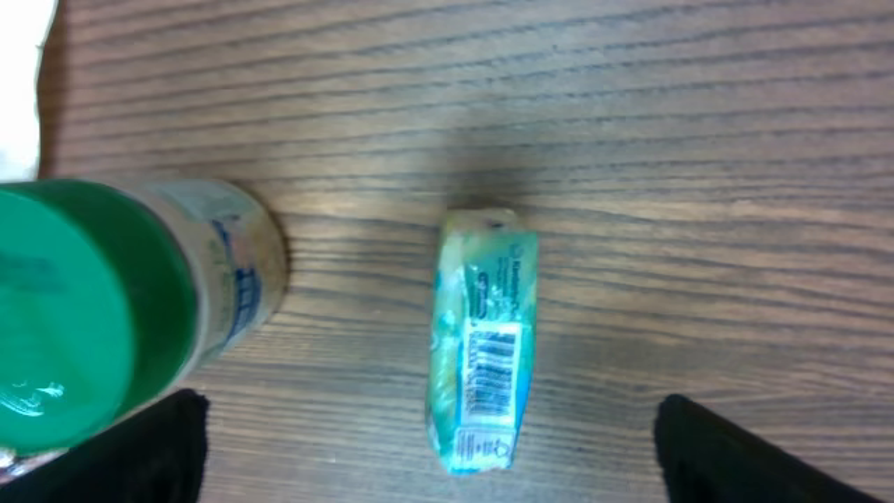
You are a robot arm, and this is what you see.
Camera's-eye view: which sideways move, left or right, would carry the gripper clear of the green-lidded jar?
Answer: right
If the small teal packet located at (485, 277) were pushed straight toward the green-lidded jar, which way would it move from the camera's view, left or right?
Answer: left
